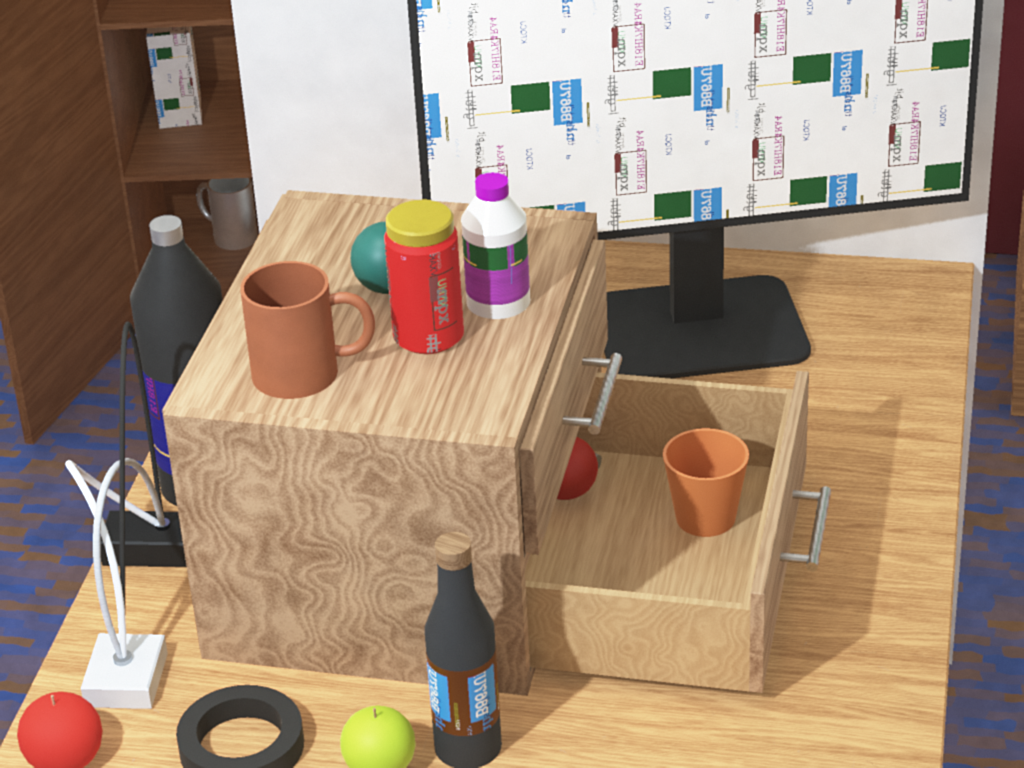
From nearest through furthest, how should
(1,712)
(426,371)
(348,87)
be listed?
(426,371) → (348,87) → (1,712)

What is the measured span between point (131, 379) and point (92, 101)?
433mm

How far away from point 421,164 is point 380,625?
541mm

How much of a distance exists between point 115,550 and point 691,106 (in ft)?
2.420

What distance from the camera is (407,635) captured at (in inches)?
87.43

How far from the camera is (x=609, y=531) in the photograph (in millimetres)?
2393

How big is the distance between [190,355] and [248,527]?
254 mm

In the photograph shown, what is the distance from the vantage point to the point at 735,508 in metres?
2.374

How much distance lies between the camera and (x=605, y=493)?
8.014 feet

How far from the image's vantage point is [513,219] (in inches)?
86.00

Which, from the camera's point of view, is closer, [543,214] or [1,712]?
[543,214]

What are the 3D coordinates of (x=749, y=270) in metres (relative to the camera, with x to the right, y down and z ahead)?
(0.270, -0.129, 2.794)

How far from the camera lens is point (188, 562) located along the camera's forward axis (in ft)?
7.303

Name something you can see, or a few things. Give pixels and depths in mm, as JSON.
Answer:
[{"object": "monitor", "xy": [698, 136], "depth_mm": 2552}, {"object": "cup", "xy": [705, 479], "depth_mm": 2325}]

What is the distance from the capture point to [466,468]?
2094 mm

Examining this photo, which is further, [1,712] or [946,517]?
[1,712]

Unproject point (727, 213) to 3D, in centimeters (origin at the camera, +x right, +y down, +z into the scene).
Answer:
(22.9, -18.1, 261.1)

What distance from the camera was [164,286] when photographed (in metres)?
2.340
